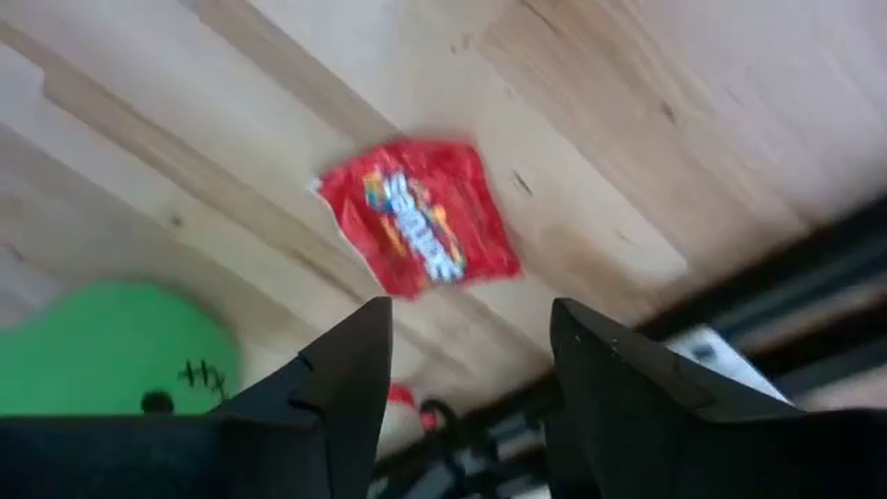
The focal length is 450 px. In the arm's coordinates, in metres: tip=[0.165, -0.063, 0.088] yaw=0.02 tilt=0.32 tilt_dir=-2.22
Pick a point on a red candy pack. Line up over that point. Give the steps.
Red candy pack: at (408, 198)
Spot straight below the gripper: (514, 162)
Error right in the image ≈ -0.043 m
Error up in the image ≈ -0.017 m
Image right, in the arm's axes = (cos(yaw), sin(yaw)) = (cos(0.02), sin(0.02)) = (1.000, 0.020)
Image up, in the arm's axes = (-sin(yaw), cos(yaw)) = (-0.020, 1.000)
Move = error right × image right + error up × image up = -0.043 × (1.000, 0.020) + (-0.017) × (-0.020, 1.000) = (-0.043, -0.018) m
Goal = tip + move = (0.165, -0.063) + (-0.043, -0.018) = (0.122, -0.081) m
Length of the move = √((-0.043)² + (-0.018)²) = 0.047 m
Lined up before the move (within 0.02 m)? 0.047 ≥ 0.02, so no
